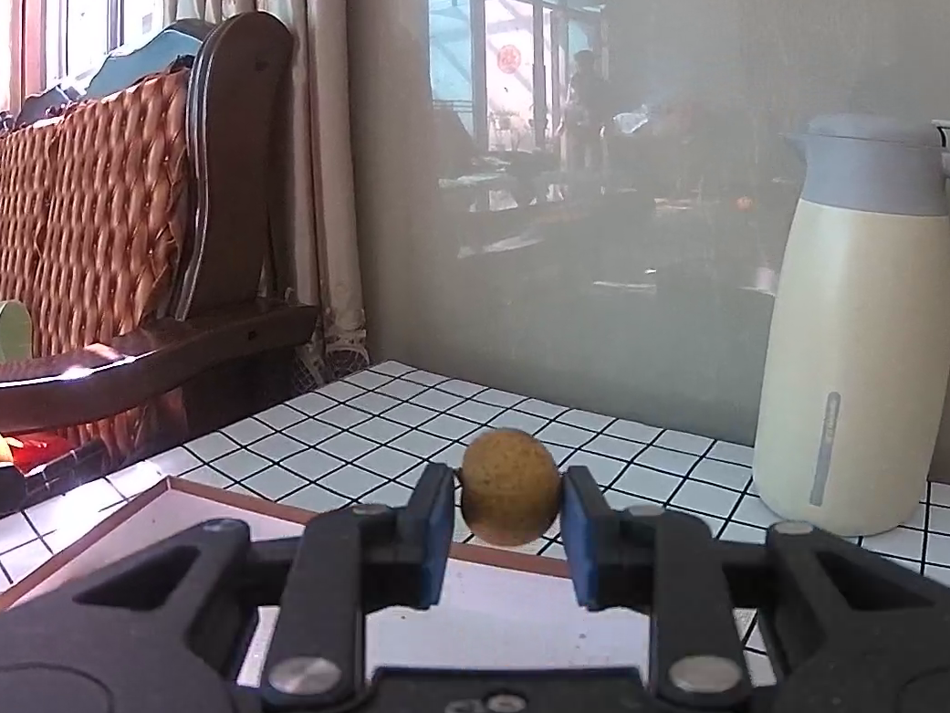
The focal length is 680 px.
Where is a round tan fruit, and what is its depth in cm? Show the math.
Pixel: (509, 483)
Edges: (506, 428), (514, 546)
Size in pixels = √((514 − 506)² + (546 − 428)²) = 118 px
True size ≈ 2.4 cm
Depth = focal length × true size / size in pixels = 680 × 2.4 / 118 = 13.8 cm
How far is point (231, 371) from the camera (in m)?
0.68
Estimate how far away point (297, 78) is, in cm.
71.4
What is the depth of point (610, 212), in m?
0.60
